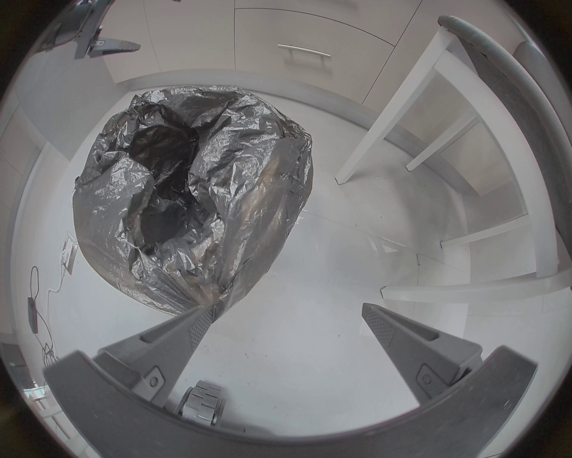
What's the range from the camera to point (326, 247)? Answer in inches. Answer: 14.3 inches, roughly.
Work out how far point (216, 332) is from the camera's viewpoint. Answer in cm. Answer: Somewhere near 27.5 centimetres.
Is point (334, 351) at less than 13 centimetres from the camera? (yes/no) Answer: no
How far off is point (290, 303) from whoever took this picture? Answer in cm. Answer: I'd say 31.6 centimetres.
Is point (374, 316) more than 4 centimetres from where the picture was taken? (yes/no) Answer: yes
